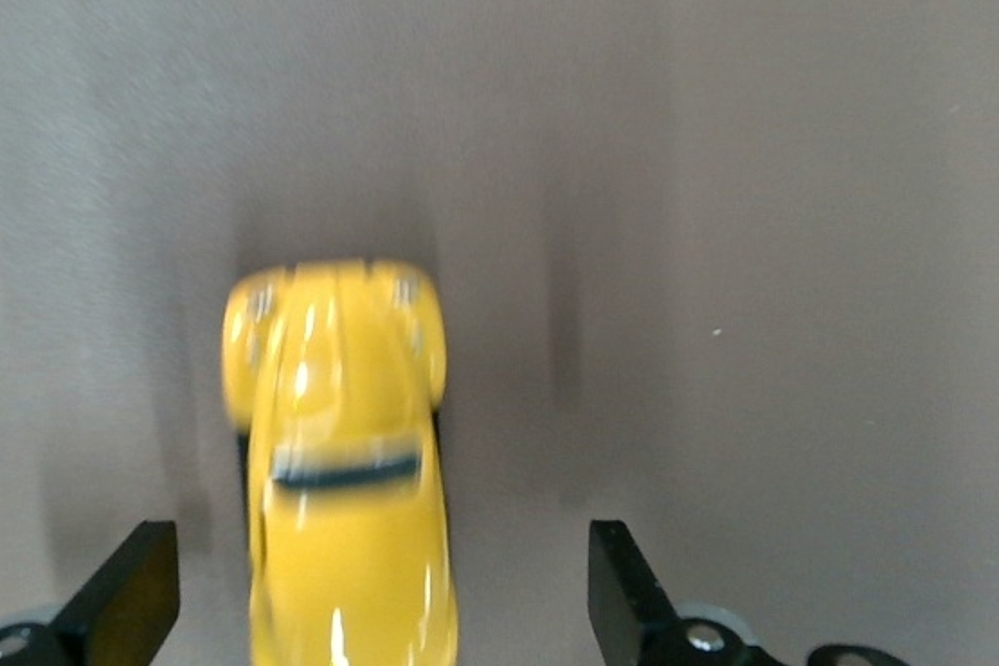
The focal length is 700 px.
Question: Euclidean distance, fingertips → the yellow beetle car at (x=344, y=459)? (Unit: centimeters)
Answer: 4.4

